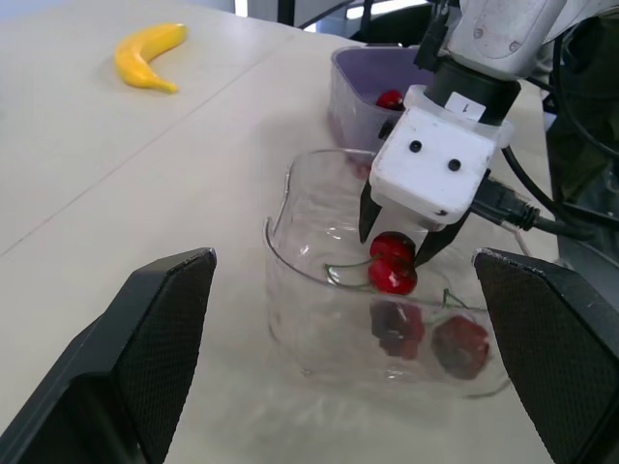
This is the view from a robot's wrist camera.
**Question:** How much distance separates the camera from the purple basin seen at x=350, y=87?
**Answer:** Around 32.9 centimeters.

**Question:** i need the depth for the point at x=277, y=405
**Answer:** Around 21.0 centimeters.

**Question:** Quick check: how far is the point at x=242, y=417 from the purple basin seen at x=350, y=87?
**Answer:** Around 26.7 centimeters.

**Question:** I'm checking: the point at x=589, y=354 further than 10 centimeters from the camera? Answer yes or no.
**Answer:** No.

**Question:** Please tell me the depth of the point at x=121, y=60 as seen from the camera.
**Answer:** Around 44.9 centimeters.

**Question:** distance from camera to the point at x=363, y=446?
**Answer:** Around 20.0 centimeters.

